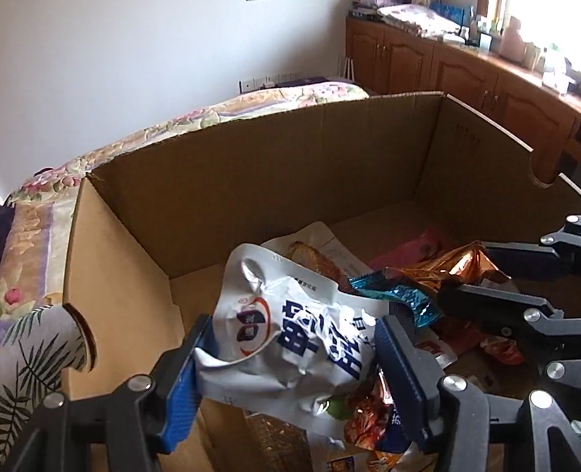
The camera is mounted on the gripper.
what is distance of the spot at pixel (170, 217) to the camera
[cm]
About 22.2 cm.
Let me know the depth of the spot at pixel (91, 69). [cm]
About 127.2 cm.
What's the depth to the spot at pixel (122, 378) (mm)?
About 119 mm.
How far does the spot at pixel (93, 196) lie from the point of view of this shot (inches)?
About 6.7 in.
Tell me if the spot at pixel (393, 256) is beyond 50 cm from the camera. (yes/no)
No.
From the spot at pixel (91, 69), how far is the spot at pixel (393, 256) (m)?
About 1.803 m.
